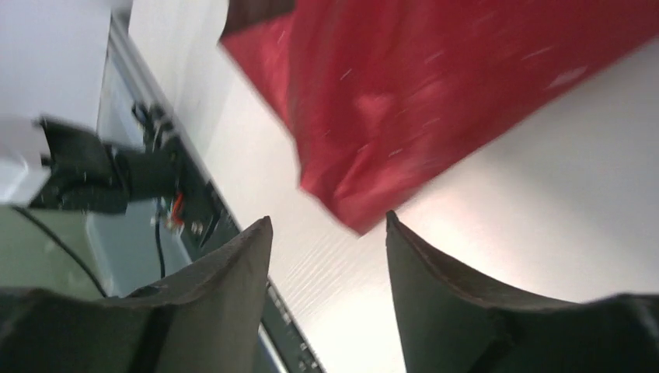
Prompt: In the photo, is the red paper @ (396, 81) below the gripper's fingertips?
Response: no

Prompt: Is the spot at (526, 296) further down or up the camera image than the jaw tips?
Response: down

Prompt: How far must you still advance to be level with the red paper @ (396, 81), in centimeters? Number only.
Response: 7.0

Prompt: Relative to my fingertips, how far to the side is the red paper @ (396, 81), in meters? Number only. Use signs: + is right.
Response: +0.035

